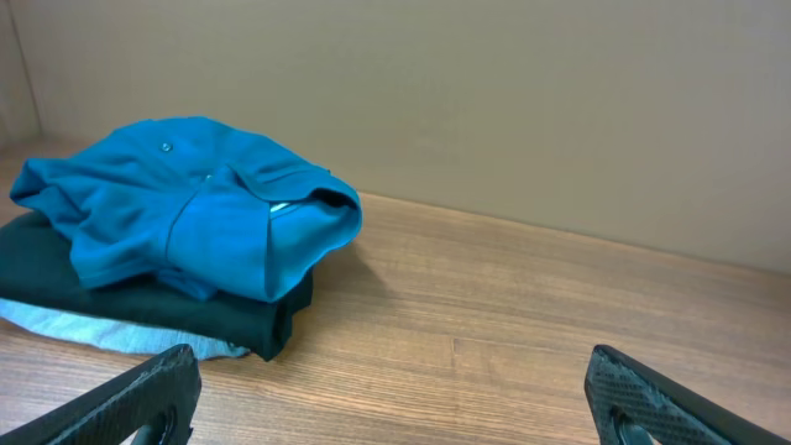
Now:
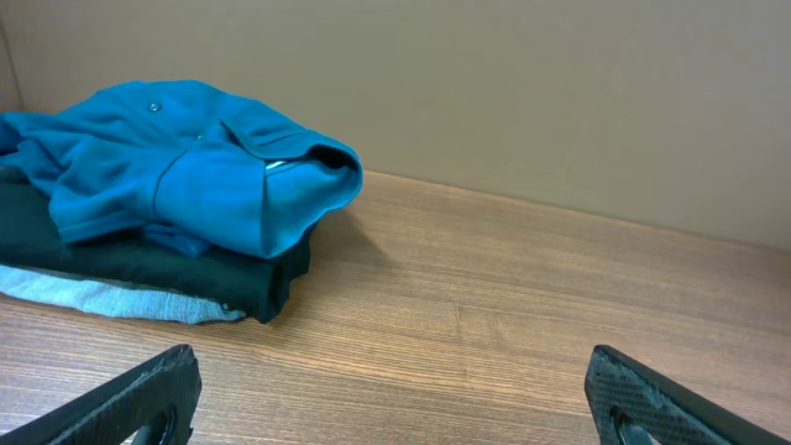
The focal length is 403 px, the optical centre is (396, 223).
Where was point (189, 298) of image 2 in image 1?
[198, 337]
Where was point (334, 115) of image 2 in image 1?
[338, 142]
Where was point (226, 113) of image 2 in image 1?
[233, 151]
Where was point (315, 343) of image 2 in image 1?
[315, 377]
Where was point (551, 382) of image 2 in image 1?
[540, 417]
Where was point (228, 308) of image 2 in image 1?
[234, 346]
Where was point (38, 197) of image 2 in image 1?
[60, 240]
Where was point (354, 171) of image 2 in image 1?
[354, 210]
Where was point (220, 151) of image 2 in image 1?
[227, 194]
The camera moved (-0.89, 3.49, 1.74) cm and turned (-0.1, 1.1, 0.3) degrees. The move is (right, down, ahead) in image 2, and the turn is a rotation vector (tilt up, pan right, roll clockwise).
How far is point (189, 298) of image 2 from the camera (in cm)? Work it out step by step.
Same point in image 1: (198, 337)
Lens distortion: small
With the camera's turn undone = (198, 337) rotated by (0.1, -1.1, -0.3) degrees = (189, 338)
Shift in y = 338 - 298 = 40 px
Pixels from centre = 338 - 223 = 115 px
Depth = (focal length × move down - pixels from centre × move ahead) / shift = (403 × 3.49 - 115 × 1.74) / 40 = (1406.47 - 200.1) / 40 = 1206.37 / 40 = 30.2 cm
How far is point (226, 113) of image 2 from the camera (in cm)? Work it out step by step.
Same point in image 1: (233, 151)
Lens distortion: small
With the camera's turn undone = (233, 151) rotated by (0.1, -1.1, -0.3) degrees = (223, 151)
Shift in y = 151 - 113 = 38 px
Pixels from centre = 151 - 223 = -72 px
Depth = (focal length × move down - pixels from centre × move ahead) / shift = (403 × 3.49 - (-72) × 1.74) / 38 = (1406.47 - (-125.28)) / 38 = 1531.75 / 38 = 40.3 cm
